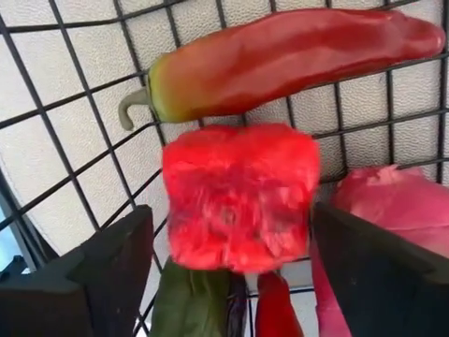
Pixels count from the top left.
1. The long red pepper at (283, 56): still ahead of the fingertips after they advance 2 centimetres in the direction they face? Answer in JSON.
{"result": true}
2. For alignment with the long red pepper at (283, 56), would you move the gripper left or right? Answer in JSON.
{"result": "right"}
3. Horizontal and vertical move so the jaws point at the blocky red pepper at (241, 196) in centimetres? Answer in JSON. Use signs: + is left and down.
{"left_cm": -0.2, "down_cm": -0.8}
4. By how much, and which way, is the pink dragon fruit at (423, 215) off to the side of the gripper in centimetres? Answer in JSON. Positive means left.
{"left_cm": -7.5}
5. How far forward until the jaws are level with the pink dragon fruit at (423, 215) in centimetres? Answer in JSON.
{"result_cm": 0.9}
